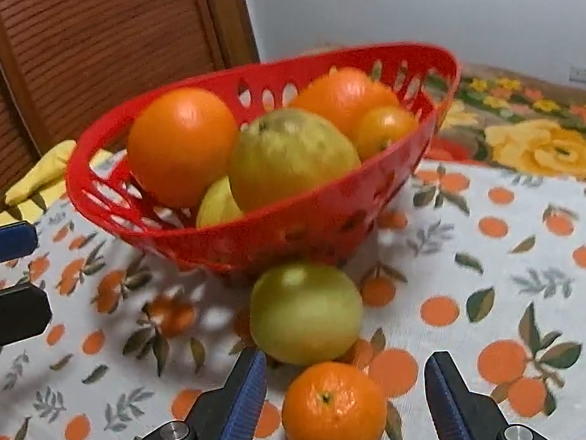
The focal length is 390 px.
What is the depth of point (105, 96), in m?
0.825
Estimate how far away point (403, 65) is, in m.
0.256
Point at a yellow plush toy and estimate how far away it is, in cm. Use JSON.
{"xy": [43, 184], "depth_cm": 60.5}
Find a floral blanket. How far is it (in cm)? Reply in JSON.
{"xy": [512, 121], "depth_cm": 90.9}
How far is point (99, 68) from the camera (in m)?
0.781
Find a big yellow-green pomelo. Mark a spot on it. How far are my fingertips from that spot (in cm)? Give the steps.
Where the fingertips would meet: at (348, 364), depth ≈ 12.9 cm
Big yellow-green pomelo: at (304, 307), depth ≈ 16.2 cm
Ahead = object depth - fingertip depth = 16.2 - 12.9 = 3.3 cm
Right of the fingertips ≈ -1.8 cm
Down from the fingertips ≈ -1.5 cm
Straight-line distance = √(ahead² + right² + down²) = √(3.3² + (-1.8)² + (-1.5)²) = 4.0 cm
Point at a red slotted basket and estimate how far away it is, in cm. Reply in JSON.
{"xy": [322, 224], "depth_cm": 16.0}
